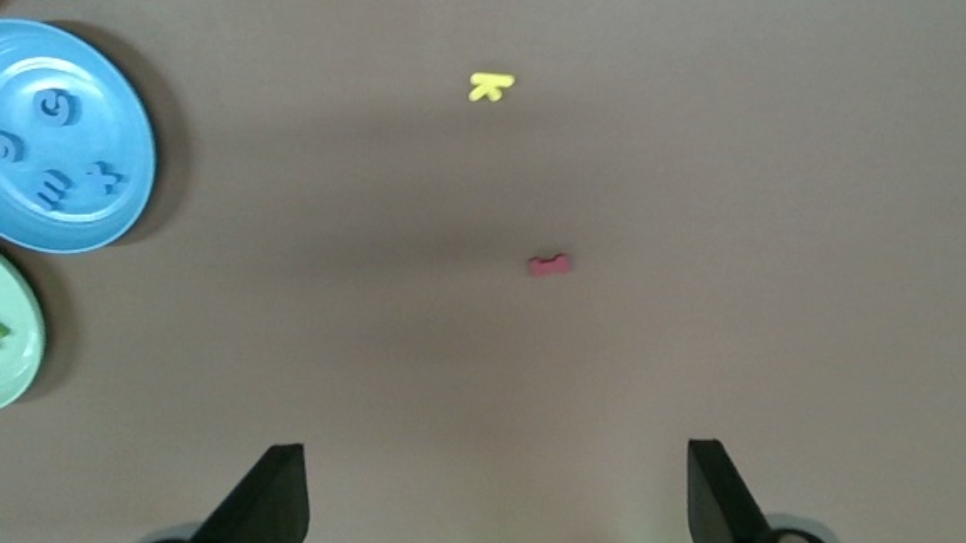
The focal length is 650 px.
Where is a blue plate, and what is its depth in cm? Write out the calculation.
Pixel: (76, 131)
Endpoints: (77, 39), (77, 252)
Size in pixels = 252 - 39 = 213 px
Actual size ≈ 18.4 cm
Depth = focal length · actual size / size in pixels = 650 · 18.4 / 213 = 56.2 cm
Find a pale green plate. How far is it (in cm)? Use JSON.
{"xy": [20, 314], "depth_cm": 60.0}
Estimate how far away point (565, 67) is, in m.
0.522
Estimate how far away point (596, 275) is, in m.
0.573
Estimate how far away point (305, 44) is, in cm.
52.8
